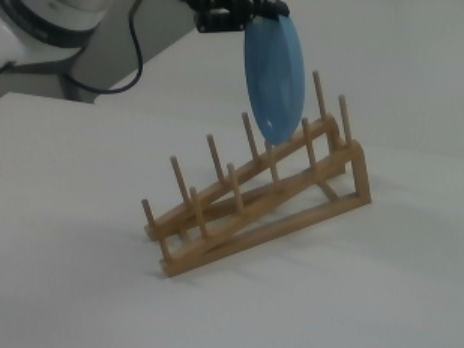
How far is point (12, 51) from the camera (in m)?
0.90
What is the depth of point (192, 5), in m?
1.08
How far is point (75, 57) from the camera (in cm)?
97.3
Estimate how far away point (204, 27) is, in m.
1.11
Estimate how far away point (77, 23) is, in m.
0.92
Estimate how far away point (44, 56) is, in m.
0.93
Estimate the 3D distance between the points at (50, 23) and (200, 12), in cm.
23.4
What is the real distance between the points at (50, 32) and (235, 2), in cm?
25.1
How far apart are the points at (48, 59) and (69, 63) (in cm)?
3.6
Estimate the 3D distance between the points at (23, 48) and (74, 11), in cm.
6.5
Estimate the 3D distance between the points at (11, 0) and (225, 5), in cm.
26.5
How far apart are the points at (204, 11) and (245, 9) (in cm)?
4.9
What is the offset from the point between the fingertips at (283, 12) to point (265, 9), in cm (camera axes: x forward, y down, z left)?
-1.9, 0.0, 2.1
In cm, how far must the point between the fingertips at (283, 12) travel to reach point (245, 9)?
5.5
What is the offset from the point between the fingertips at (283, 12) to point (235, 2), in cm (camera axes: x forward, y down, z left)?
-5.2, -0.2, 5.3
